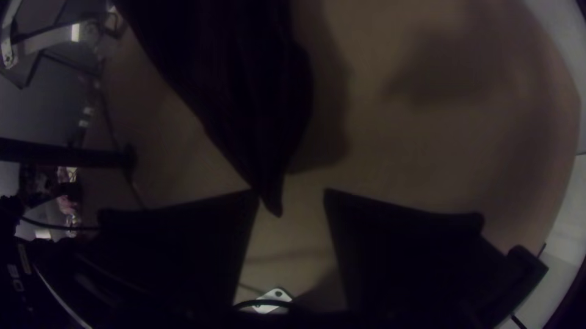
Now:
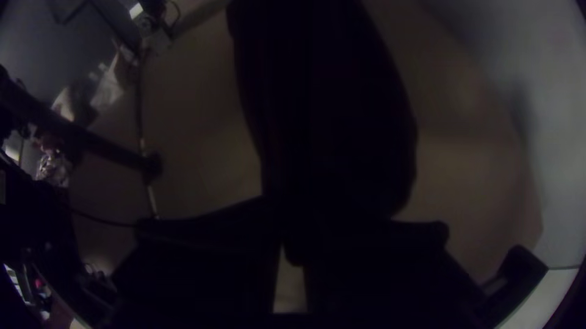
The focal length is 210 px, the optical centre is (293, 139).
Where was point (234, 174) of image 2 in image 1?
[198, 125]
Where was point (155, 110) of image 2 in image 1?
[119, 105]
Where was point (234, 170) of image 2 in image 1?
[196, 120]
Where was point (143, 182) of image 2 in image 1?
[126, 181]
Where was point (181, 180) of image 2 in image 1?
[154, 159]
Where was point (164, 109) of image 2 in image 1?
[125, 99]
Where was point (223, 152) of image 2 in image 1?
[182, 107]
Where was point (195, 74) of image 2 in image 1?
[142, 52]
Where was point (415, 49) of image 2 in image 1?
out of view
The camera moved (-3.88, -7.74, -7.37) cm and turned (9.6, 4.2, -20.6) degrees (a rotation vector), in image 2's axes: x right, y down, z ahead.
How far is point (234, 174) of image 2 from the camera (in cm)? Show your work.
Match in image 1: (198, 125)
Lens distortion: too large to triangulate
Estimated depth: about 31.4 cm
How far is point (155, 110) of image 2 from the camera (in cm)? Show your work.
Match in image 1: (119, 105)
Lens distortion: too large to triangulate
Estimated depth: about 37.1 cm
